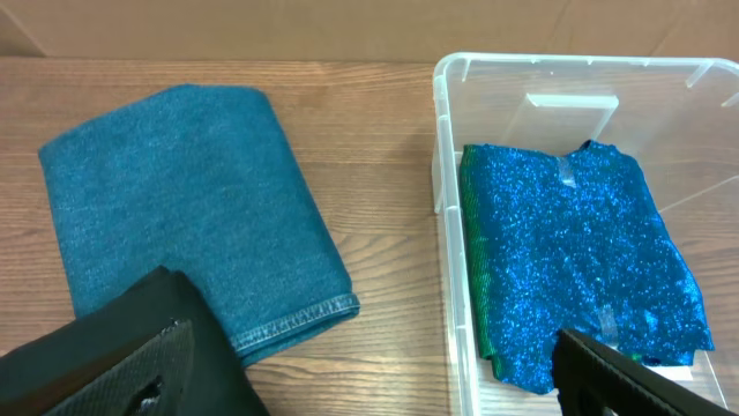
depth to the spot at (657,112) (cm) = 37.6
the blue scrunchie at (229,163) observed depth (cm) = not in this picture
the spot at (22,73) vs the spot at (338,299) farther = spot at (22,73)
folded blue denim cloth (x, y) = (185,208)
